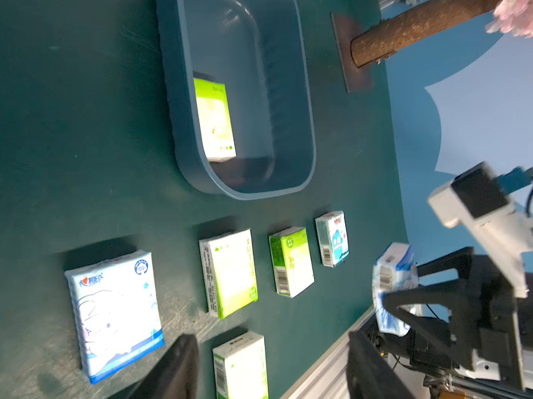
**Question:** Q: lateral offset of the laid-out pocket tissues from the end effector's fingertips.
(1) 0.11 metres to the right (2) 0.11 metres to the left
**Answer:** 2

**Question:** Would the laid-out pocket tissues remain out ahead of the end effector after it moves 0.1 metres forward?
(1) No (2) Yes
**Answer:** 1

